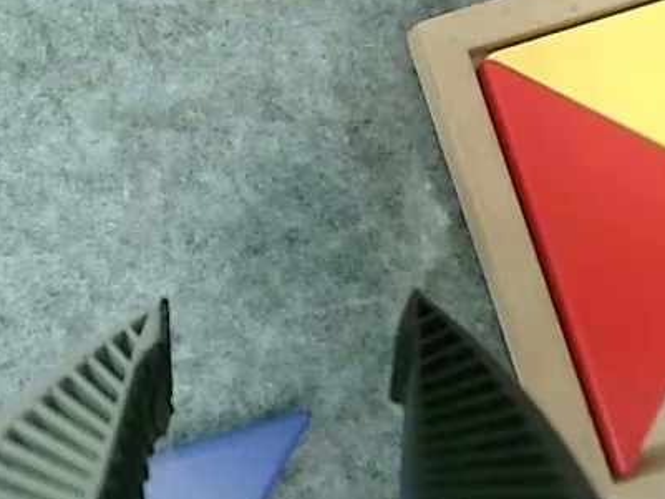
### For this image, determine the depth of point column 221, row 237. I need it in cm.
Somewhere near 17.9 centimeters.

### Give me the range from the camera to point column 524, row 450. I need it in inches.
It's about 3.8 inches away.

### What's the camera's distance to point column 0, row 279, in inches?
The camera is 6.9 inches from point column 0, row 279.

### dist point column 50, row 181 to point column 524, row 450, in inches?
I'd say 5.1 inches.

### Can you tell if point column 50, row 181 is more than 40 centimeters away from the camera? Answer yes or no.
no

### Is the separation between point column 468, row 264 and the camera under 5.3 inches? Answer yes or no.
no

